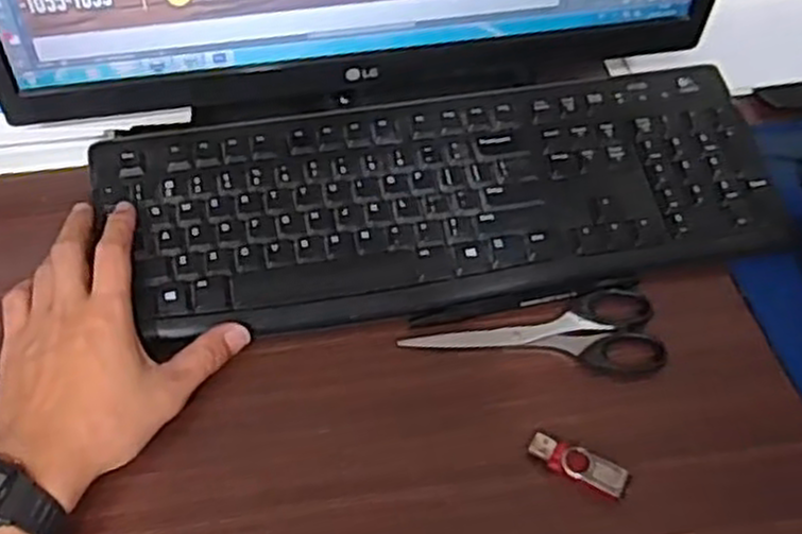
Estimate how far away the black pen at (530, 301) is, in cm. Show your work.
Edges: (407, 323), (638, 287)
Actual size across the line of sight ≈ 14.4 cm
Apparent size = √((638 - 407)² + (323 - 287)²) = 234 px
Focal length ≈ 820 px
Distance from the camera = focal length × actual size / apparent size = 820 × 14.4 / 234 = 50.5 cm
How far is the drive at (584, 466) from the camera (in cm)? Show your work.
Edges: (528, 443), (628, 487)
Actual size across the line of sight ≈ 6.0 cm
Apparent size = √((628 - 528)² + (487 - 443)²) = 109 px
Distance from the camera = focal length × actual size / apparent size = 820 × 6.0 / 109 = 45.1 cm
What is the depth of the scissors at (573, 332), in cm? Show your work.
Edges: (398, 343), (662, 343)
Actual size across the line of sight ≈ 16.1 cm
Apparent size = 662 - 398 = 264 px
Distance from the camera = focal length × actual size / apparent size = 820 × 16.1 / 264 = 50.0 cm
